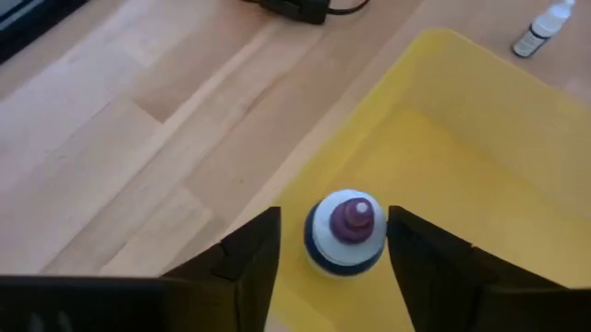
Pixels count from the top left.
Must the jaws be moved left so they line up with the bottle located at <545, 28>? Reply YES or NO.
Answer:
NO
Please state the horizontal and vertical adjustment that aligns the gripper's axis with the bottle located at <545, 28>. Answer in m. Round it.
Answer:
right by 0.18, up by 0.08
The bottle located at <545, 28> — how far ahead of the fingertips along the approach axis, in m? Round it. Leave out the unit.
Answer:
0.16
